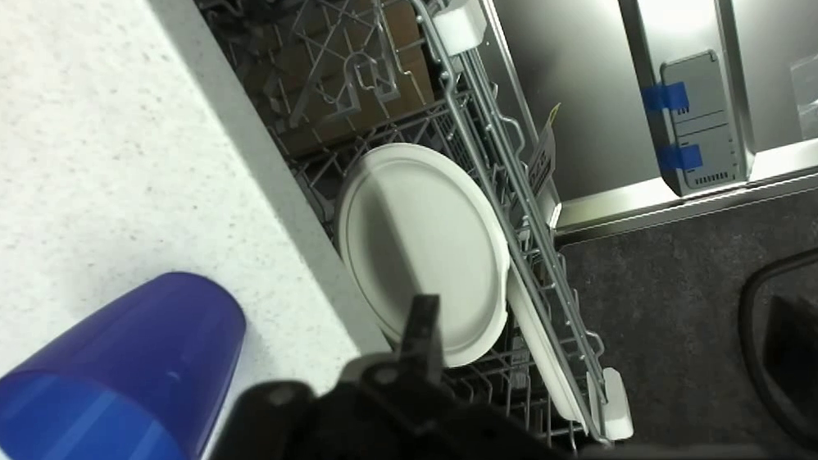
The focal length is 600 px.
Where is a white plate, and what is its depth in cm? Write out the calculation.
Position in the image: (423, 244)
Endpoints: (371, 151), (484, 354)
Span in pixels = sqrt((484 - 371)^2 + (354 - 151)^2) = 232 px
Physical span: about 17.4 cm
Depth = focal length * physical span / span in pixels = 600 * 17.4 / 232 = 45.0 cm
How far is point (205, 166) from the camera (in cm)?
24.9
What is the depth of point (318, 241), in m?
0.29
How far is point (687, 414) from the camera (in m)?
1.44
